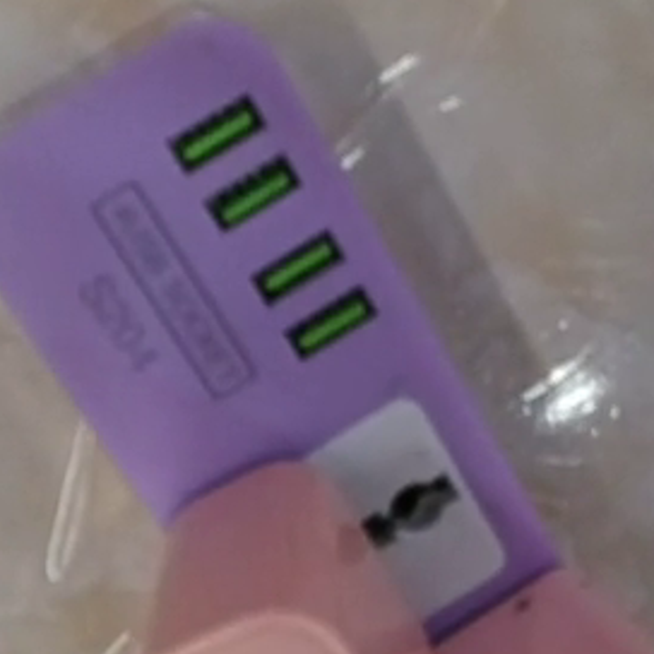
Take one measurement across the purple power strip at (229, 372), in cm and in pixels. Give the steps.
Actual size ≈ 4.7 cm
Endpoints: (107, 443), (400, 274)
Size in pixels = sqrt((400 - 107)^2 + (443 - 274)^2) = 338 px
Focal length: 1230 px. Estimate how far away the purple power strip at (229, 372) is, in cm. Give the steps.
Distance from the camera = focal length * actual size / size in pixels = 1230 * 4.7 / 338 = 17.1 cm
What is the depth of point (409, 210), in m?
0.201
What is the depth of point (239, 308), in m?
0.168
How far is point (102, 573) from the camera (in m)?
0.206
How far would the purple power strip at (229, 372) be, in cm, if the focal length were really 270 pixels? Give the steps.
Distance from the camera = focal length * actual size / size in pixels = 270 * 4.7 / 338 = 3.8 cm
